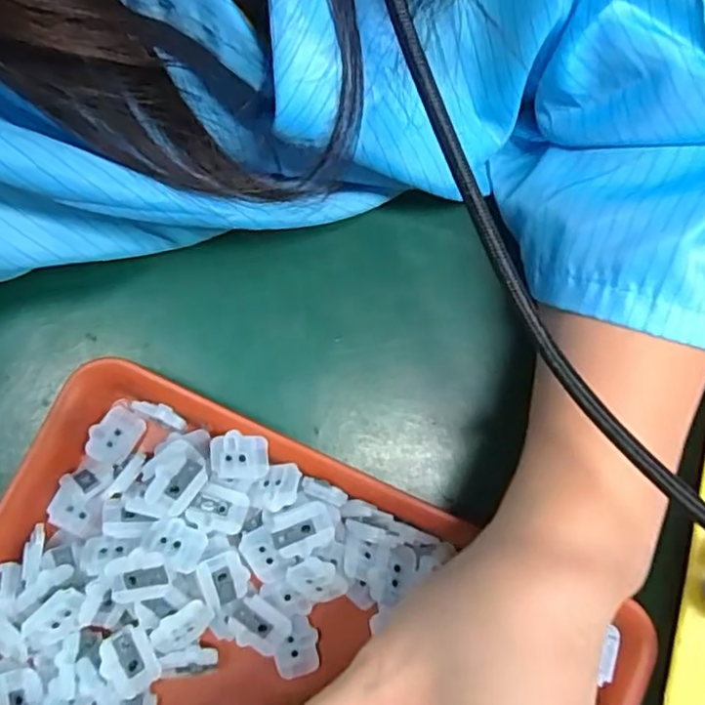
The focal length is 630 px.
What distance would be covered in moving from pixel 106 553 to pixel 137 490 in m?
0.023

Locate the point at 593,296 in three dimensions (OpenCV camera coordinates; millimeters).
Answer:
(80, -19, 210)

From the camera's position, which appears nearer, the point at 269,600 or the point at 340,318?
the point at 269,600

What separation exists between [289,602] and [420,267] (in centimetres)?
14.4

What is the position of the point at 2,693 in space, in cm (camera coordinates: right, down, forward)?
(-12.3, 12.0, 22.1)

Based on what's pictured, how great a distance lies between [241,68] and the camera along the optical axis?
185mm

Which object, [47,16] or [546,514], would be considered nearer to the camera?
[47,16]

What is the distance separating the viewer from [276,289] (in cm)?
26.3

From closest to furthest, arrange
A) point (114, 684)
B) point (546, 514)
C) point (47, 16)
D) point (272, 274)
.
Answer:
point (47, 16) → point (546, 514) → point (114, 684) → point (272, 274)

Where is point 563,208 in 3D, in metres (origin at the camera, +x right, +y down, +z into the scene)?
(0.075, -0.051, 0.224)

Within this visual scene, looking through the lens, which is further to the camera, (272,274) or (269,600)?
(272,274)

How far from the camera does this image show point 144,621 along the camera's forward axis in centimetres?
22.2

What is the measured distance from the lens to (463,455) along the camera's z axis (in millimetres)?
254

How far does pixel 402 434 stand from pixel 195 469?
3.25 inches

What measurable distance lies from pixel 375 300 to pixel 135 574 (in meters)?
0.138

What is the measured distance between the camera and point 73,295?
0.854 ft

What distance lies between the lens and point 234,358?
0.258m

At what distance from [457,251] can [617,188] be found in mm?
71

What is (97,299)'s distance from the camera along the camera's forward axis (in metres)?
0.261

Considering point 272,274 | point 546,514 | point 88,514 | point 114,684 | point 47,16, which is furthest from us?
point 272,274

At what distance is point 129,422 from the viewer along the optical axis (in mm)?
245

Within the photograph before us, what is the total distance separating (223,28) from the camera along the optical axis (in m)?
0.178
